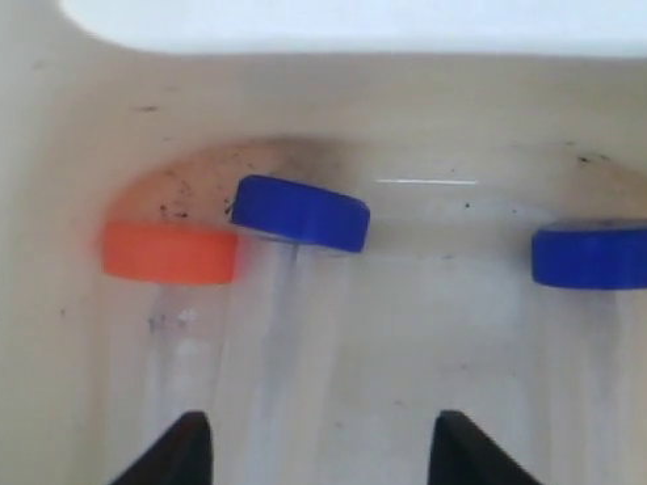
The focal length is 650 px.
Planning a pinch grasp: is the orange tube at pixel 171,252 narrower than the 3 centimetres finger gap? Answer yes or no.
Yes.
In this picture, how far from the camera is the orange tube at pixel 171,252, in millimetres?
Around 159 millimetres.
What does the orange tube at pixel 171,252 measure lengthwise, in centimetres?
Around 3.5 centimetres.
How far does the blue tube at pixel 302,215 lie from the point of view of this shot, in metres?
Around 0.154 metres.
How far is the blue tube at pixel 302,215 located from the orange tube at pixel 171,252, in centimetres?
Around 3.4 centimetres.
